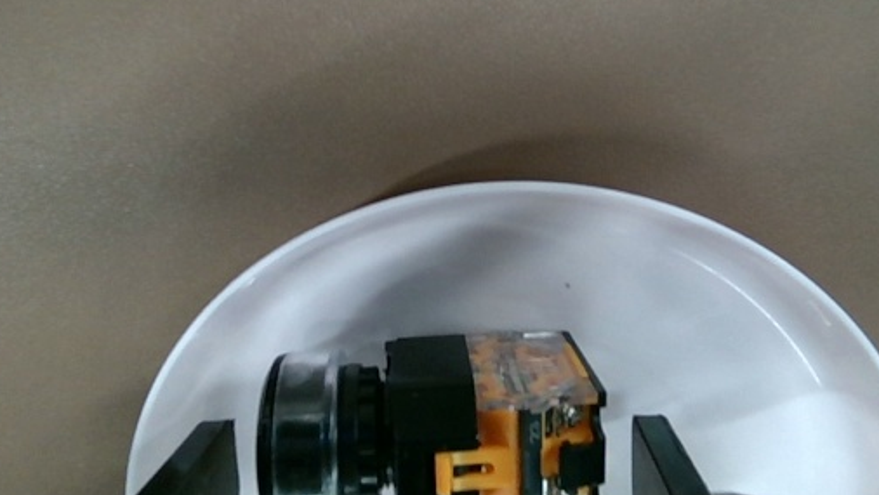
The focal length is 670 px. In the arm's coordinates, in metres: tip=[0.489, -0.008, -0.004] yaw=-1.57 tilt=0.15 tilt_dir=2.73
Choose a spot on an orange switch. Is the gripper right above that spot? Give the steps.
Orange switch: at (438, 433)
Going straight down, the gripper lands at: (433, 429)
Gap right in the picture ≈ 0.004 m
Gap up in the picture ≈ 0.019 m
Picture right, in the arm's axes = (cos(yaw), sin(yaw)) = (cos(-1.57), sin(-1.57)) = (0.001, -1.000)
Picture up, in the arm's axes = (-sin(yaw), cos(yaw)) = (1.000, 0.001)
Move = gap right · picture right + gap up · picture up = 0.004 · (0.001, -1.000) + 0.019 · (1.000, 0.001) = (0.019, -0.004) m
Target = tip + move = (0.489, -0.008) + (0.019, -0.004) = (0.508, -0.012) m
Length of the move = √(0.019² + (-0.004)²) = 0.019 m
Lined up (within 0.02 m)? 0.019 < 0.02, so yes
